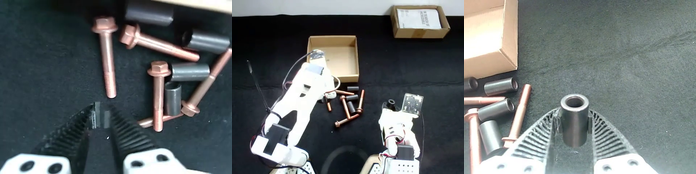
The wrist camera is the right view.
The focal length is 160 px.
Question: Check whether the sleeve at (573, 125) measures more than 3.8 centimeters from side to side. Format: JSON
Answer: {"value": false}

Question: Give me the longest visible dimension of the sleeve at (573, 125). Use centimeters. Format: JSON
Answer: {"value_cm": 4.1}

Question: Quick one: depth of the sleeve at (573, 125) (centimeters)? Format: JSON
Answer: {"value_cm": 11.3}

